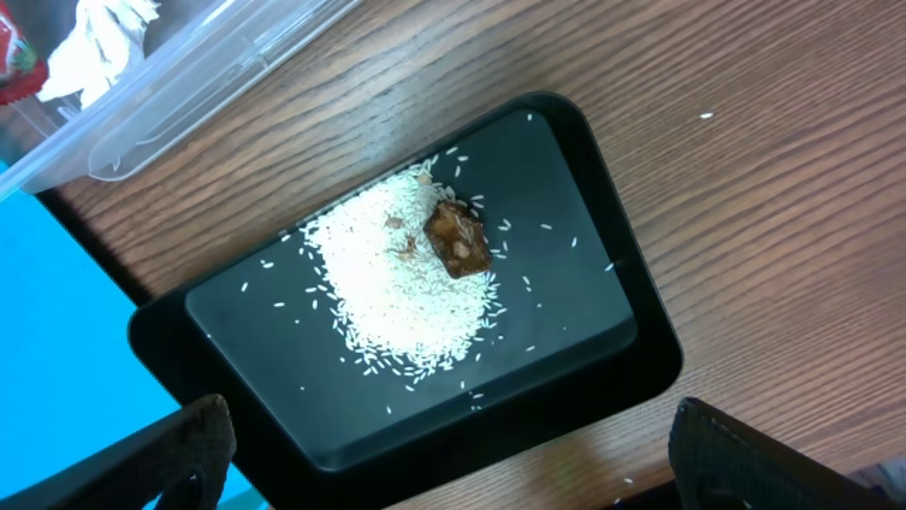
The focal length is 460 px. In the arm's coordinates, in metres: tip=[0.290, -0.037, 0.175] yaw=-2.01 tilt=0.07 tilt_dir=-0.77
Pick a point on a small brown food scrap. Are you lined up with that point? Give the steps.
Small brown food scrap: pixel (455, 233)
Where the gripper would land: (443, 209)
Error right in the image ≈ 0.006 m
Error up in the image ≈ -0.011 m
Image right, in the arm's axes = (cos(yaw), sin(yaw)) = (cos(-2.01), sin(-2.01)) = (-0.425, -0.905)
Image up, in the arm's axes = (-sin(yaw), cos(yaw)) = (0.905, -0.425)
Move = error right * image right + error up * image up = 0.006 * (-0.425, -0.905) + (-0.011) * (0.905, -0.425) = (-0.013, -0.001) m
New position = tip + move = (0.290, -0.037) + (-0.013, -0.001) = (0.277, -0.038) m
Distance to move = sqrt((-0.013)^2 + (-0.001)^2) = 0.013 m
Lined up (within 0.02 m)? 0.013 < 0.02, so yes
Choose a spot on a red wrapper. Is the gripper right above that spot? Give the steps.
Red wrapper: pixel (23, 87)
Where the gripper would land: (443, 209)
Error right in the image ≈ -0.204 m
Error up in the image ≈ 0.062 m
Image right, in the arm's axes = (cos(yaw), sin(yaw)) = (cos(-2.01), sin(-2.01)) = (-0.425, -0.905)
Image up, in the arm's axes = (-sin(yaw), cos(yaw)) = (0.905, -0.425)
Move = error right * image right + error up * image up = -0.204 * (-0.425, -0.905) + 0.062 * (0.905, -0.425) = (0.143, 0.158) m
New position = tip + move = (0.290, -0.037) + (0.143, 0.158) = (0.433, 0.121) m
Distance to move = sqrt(0.143^2 + 0.158^2) = 0.213 m
Lined up (within 0.02 m)? 0.213 >= 0.02, so no
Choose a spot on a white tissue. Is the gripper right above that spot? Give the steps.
White tissue: pixel (102, 48)
Where the gripper would land: (443, 209)
Error right in the image ≈ -0.160 m
Error up in the image ≈ 0.080 m
Image right, in the arm's axes = (cos(yaw), sin(yaw)) = (cos(-2.01), sin(-2.01)) = (-0.425, -0.905)
Image up, in the arm's axes = (-sin(yaw), cos(yaw)) = (0.905, -0.425)
Move = error right * image right + error up * image up = -0.160 * (-0.425, -0.905) + 0.080 * (0.905, -0.425) = (0.140, 0.111) m
New position = tip + move = (0.290, -0.037) + (0.140, 0.111) = (0.430, 0.074) m
Distance to move = sqrt(0.140^2 + 0.111^2) = 0.179 m
Lined up (within 0.02 m)? 0.179 >= 0.02, so no
